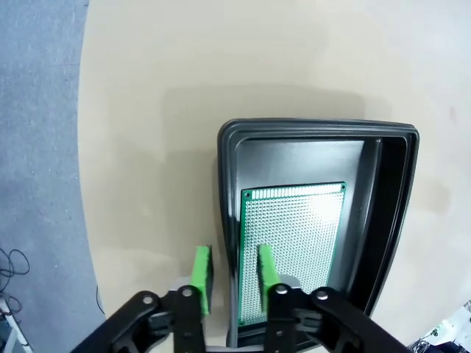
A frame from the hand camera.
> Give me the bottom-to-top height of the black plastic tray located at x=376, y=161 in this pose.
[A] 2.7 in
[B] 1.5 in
[B] 1.5 in
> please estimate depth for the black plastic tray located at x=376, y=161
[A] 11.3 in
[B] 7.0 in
[B] 7.0 in
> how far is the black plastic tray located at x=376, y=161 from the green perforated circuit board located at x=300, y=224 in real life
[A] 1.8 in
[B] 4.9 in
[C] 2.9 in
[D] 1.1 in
[C] 2.9 in
